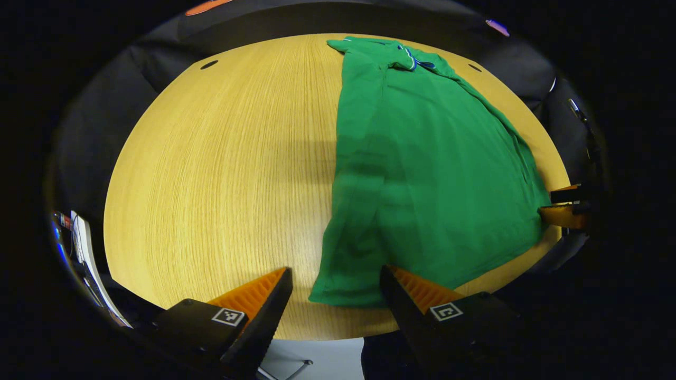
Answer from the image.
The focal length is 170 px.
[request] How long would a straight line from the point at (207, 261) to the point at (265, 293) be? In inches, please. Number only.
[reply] 4.0
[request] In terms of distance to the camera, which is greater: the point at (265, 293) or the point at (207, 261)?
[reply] point at (207, 261)
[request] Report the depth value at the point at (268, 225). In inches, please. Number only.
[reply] 5.6
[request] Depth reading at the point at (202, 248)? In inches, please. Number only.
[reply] 5.2
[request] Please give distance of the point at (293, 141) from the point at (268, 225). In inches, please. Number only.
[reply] 3.9
